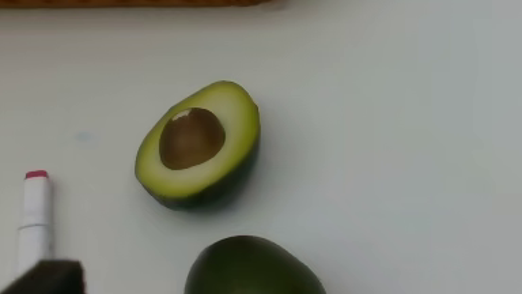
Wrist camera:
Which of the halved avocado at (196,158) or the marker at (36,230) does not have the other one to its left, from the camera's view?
the marker
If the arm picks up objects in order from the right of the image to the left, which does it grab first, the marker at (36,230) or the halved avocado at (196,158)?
the halved avocado
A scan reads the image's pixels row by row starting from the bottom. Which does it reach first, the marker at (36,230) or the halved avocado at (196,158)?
the marker
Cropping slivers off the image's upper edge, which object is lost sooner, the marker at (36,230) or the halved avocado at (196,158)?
the halved avocado
